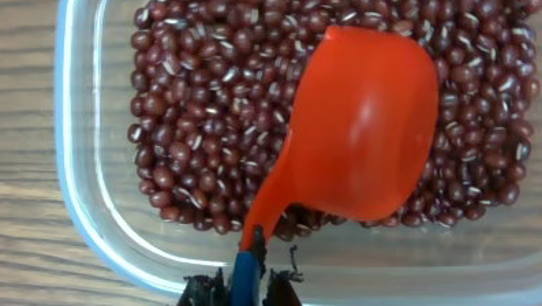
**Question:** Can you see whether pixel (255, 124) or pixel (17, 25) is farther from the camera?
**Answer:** Pixel (17, 25)

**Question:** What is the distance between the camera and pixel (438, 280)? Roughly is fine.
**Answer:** Roughly 8 inches

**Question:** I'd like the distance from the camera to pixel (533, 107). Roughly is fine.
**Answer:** Roughly 7 inches

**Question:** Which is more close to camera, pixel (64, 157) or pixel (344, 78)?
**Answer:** Pixel (344, 78)

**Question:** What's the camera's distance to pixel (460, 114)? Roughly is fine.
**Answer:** Roughly 6 inches

